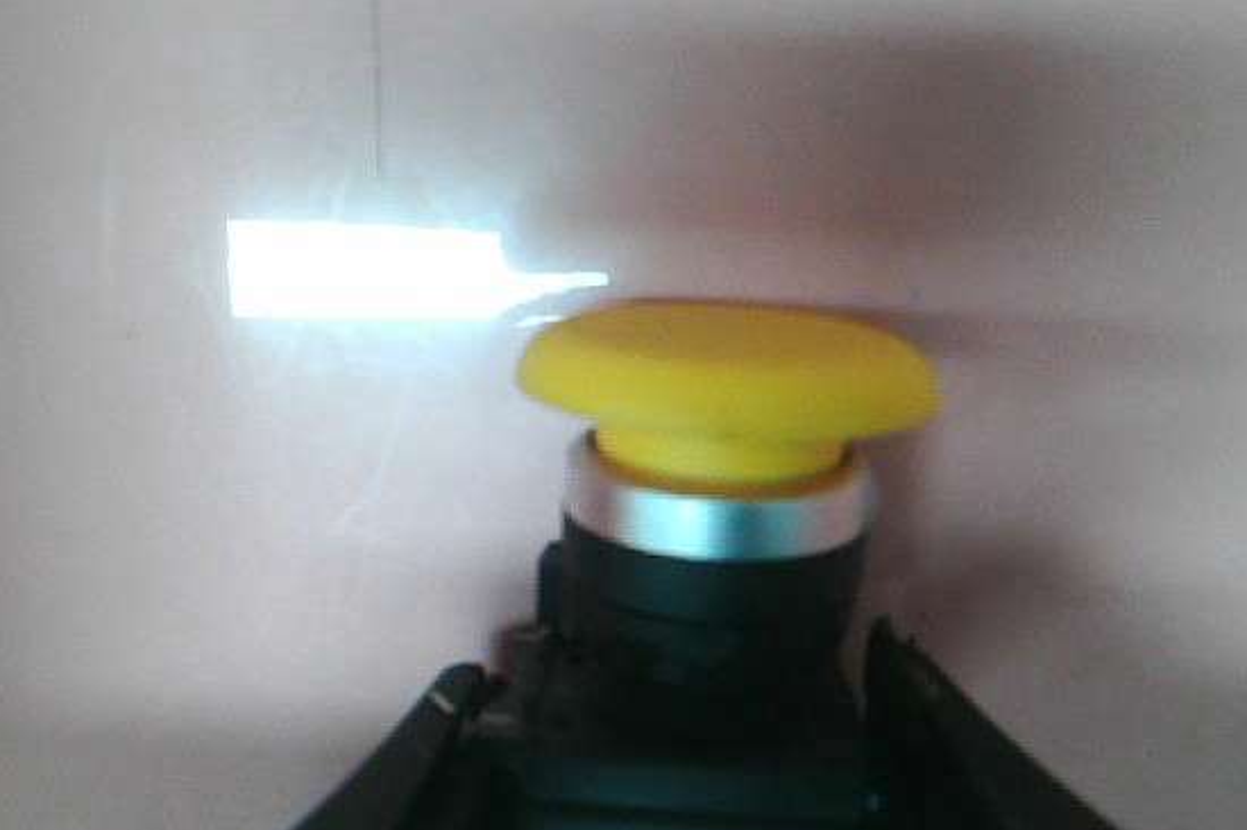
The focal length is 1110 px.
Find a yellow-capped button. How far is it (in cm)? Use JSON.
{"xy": [703, 393], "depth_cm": 9.2}
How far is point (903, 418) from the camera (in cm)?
10.3
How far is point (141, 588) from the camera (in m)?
0.13
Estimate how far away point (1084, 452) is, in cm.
12.5
